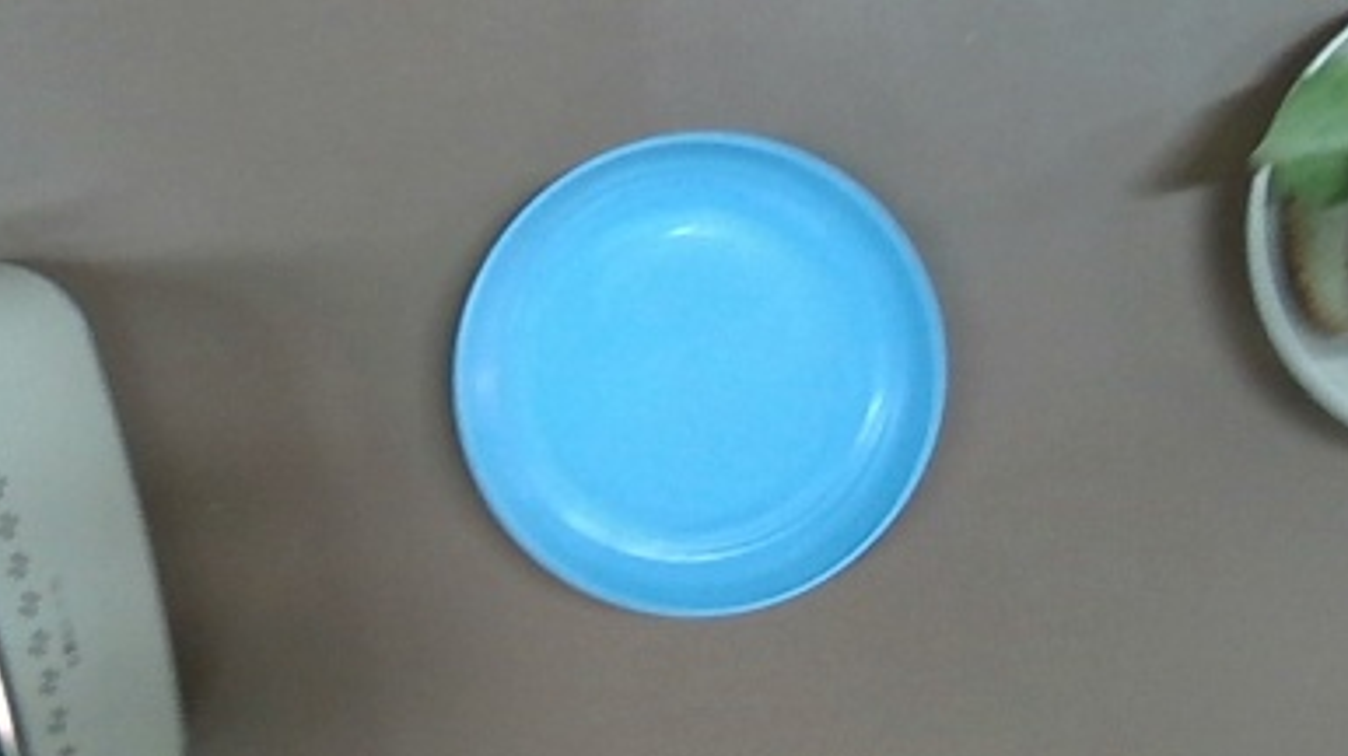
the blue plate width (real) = 7.9 inches
